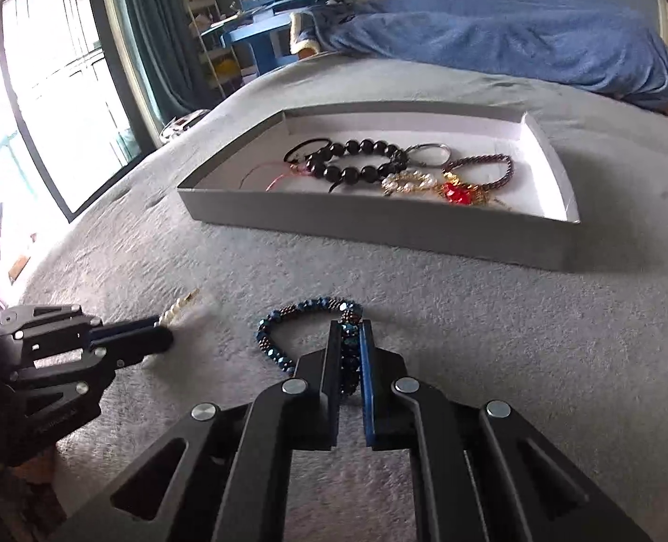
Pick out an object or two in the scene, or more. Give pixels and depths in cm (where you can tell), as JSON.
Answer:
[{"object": "tray", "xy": [374, 230], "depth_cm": 16.7}, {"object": "blue bracelet", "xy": [302, 308]}]

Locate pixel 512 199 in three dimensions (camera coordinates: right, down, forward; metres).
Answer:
(0.131, -0.052, 0.179)

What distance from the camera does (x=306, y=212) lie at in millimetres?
176

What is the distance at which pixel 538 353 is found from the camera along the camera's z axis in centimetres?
10.7

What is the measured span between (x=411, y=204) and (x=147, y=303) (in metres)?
0.192

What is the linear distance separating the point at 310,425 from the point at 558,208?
0.595 ft

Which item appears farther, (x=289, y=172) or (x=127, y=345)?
(x=289, y=172)

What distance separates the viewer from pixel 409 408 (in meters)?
0.073

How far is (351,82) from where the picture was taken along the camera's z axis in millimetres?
529

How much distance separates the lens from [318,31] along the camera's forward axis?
30.11 inches

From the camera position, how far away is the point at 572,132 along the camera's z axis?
25.9 centimetres

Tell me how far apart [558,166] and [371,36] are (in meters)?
0.924

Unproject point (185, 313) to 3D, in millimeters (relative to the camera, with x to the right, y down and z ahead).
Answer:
(-96, 28, 169)

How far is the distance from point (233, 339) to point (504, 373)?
0.137 metres

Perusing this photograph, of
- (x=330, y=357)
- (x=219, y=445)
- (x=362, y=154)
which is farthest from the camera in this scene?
(x=362, y=154)

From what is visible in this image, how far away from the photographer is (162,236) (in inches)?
9.61

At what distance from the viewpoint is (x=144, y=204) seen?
308 millimetres

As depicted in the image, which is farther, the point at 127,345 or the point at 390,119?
the point at 390,119
